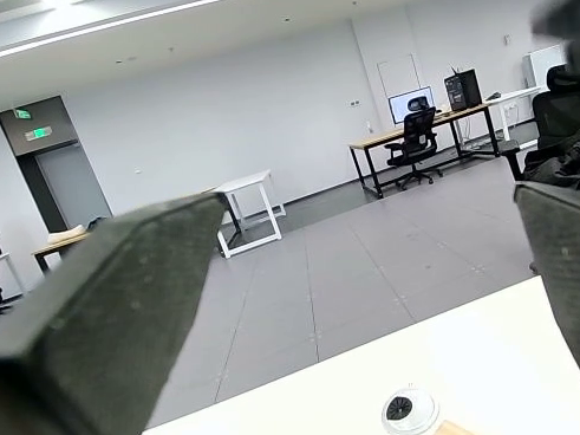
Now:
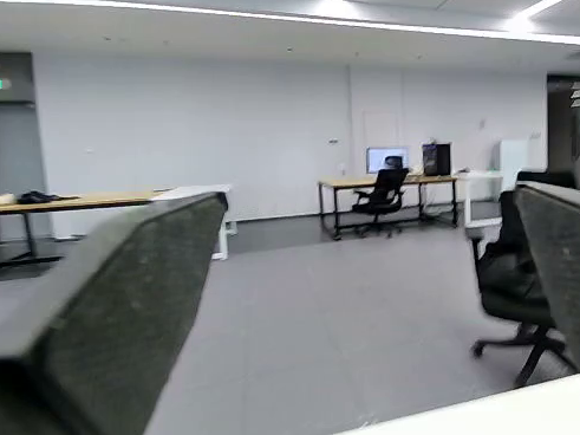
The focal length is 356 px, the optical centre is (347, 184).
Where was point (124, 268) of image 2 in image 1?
on the gripper
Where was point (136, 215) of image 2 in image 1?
on the gripper
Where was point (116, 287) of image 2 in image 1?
on the gripper
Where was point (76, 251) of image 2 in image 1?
on the gripper
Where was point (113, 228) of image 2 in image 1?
on the gripper
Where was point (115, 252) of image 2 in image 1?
on the gripper
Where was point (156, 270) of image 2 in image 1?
on the gripper
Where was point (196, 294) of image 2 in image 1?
on the gripper
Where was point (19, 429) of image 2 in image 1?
on the gripper
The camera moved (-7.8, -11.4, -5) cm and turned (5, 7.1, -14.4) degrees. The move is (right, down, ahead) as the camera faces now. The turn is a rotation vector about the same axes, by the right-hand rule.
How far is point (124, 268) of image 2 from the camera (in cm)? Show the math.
In image 1: it moves with the camera, so can't triangulate
Estimated depth ≈ 5.9 cm
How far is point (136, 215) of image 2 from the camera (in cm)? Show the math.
In image 1: it moves with the camera, so can't triangulate
Estimated depth ≈ 6.7 cm
